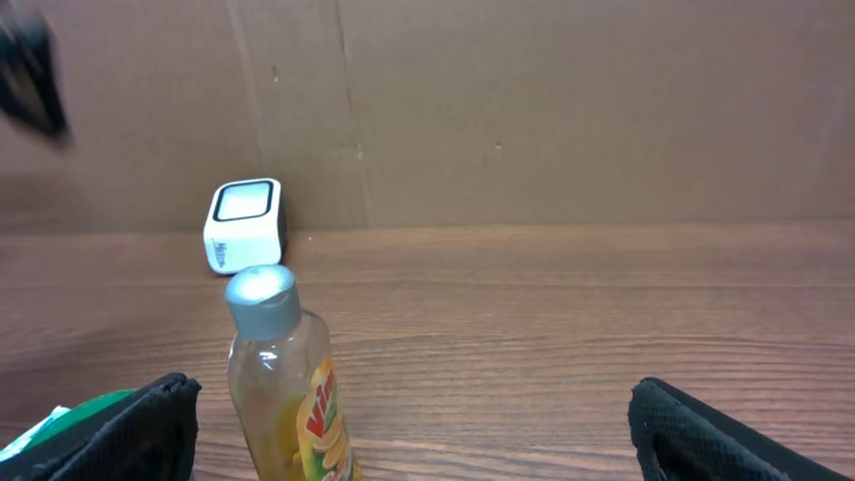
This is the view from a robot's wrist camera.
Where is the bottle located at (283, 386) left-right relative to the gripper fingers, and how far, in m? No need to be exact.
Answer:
0.07 metres left
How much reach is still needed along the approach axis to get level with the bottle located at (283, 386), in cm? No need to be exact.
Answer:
Around 8 centimetres
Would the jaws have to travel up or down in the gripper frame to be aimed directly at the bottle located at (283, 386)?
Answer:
Down
